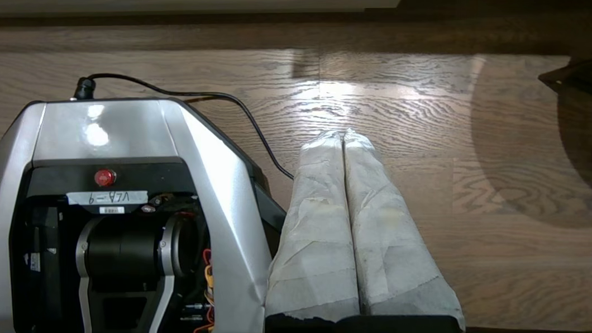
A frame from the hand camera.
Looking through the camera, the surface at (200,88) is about 808 mm away.
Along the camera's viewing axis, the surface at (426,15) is 772 mm out.
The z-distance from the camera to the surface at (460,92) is 775 mm.
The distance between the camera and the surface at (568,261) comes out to 784 mm.
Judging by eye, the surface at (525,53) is 762 mm from the camera.
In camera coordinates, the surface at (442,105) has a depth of 779 mm.
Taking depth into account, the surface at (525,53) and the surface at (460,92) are 166 mm apart.
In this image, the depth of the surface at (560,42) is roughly 757 mm.
